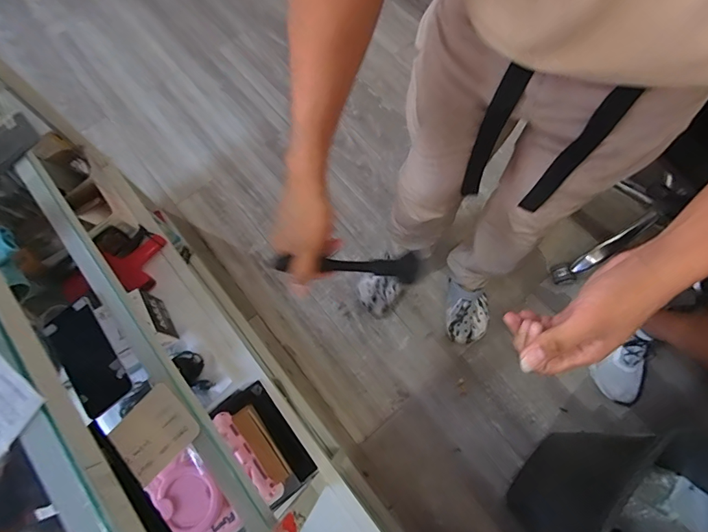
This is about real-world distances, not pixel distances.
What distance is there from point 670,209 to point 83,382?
4.296ft

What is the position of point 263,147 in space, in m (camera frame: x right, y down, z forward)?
(-0.294, -0.385, 1.352)

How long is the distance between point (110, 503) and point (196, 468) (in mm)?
487

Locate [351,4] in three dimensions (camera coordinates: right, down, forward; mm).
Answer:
(-2, -240, 381)

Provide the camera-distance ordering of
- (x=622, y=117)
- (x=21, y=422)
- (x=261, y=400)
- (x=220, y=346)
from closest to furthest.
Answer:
1. (x=21, y=422)
2. (x=622, y=117)
3. (x=261, y=400)
4. (x=220, y=346)

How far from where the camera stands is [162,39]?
150.7 centimetres

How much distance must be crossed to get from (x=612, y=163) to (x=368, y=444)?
83.6 centimetres

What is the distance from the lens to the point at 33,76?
4.518 ft

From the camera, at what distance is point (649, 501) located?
2.452 ft

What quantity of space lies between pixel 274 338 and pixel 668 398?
3.333 feet

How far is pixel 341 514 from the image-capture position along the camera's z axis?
0.75 meters

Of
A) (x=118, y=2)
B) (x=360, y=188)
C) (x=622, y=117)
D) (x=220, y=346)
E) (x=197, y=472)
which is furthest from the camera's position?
(x=118, y=2)

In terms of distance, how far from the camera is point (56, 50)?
1.46 m

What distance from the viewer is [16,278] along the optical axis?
58.6cm

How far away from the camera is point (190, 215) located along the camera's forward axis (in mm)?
1277

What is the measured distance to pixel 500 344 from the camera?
1135 millimetres

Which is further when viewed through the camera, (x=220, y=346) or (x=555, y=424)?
(x=555, y=424)

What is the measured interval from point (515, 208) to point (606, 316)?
0.48 m

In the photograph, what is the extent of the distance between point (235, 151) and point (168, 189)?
244mm

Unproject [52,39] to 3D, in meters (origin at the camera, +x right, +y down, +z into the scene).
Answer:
(-1.069, -0.805, 1.476)

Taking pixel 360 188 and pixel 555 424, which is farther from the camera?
pixel 360 188

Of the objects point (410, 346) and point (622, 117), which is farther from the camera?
point (410, 346)

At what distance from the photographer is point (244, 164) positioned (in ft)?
4.43
